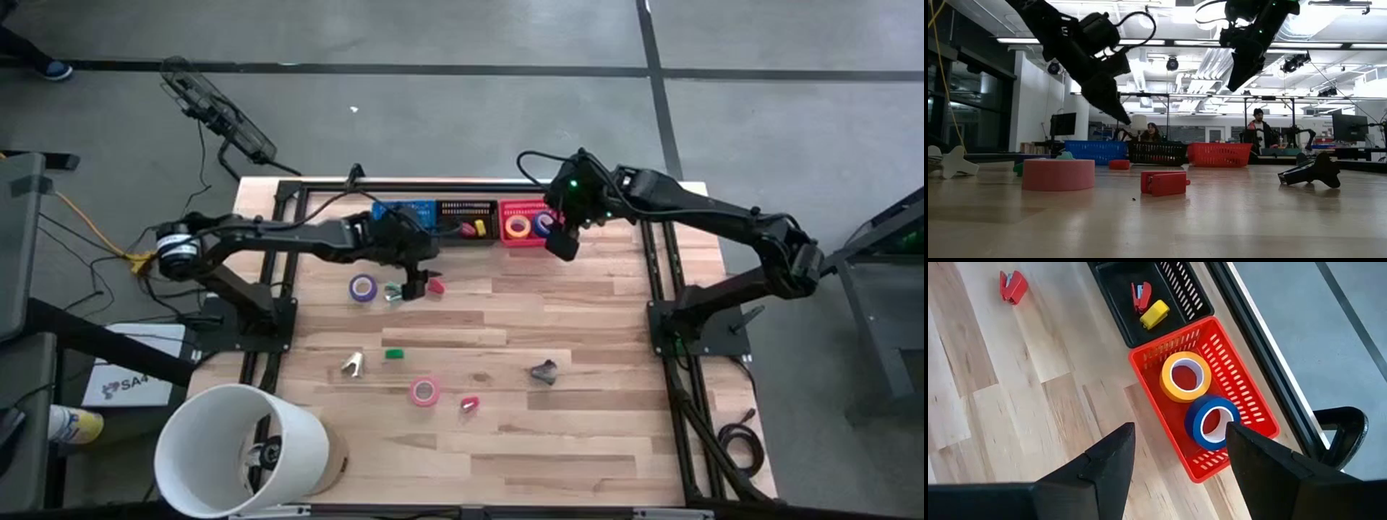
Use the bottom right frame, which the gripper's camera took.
* **side offset the red basket seen at x=1254, y=417 (cm; positive means left):** -10
* **fingertips → the yellow tape roll seen at x=1184, y=376 (cm):** 20
* **TCP to the red basket seen at x=1254, y=417 along tool axis (cm):** 15
